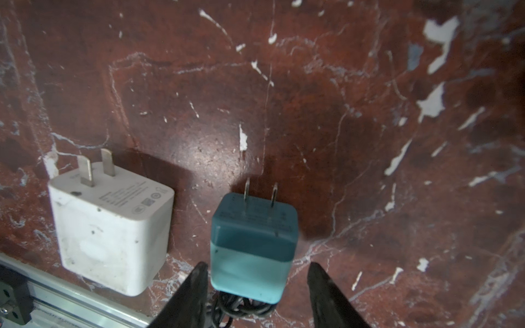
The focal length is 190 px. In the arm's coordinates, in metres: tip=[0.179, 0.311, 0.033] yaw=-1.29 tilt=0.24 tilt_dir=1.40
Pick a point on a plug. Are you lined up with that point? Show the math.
Plug: pixel (254, 241)
Where the gripper would land: (253, 271)
Gap right in the picture ≈ 0.002 m
Gap up in the picture ≈ 0.020 m
Picture right, in the arm's axes = (cos(yaw), sin(yaw)) = (cos(-1.29), sin(-1.29)) = (0.277, -0.961)
Picture up, in the arm's axes = (-sin(yaw), cos(yaw)) = (0.961, 0.277)
Move = gap right · picture right + gap up · picture up = 0.002 · (0.277, -0.961) + 0.020 · (0.961, 0.277) = (0.020, 0.004) m
Goal = tip + move = (0.179, 0.311) + (0.020, 0.004) = (0.199, 0.315) m
Distance to move = √(0.020² + 0.004²) = 0.02040 m
Lined up (within 0.02 m)? 0.02040 ≥ 0.02, so no
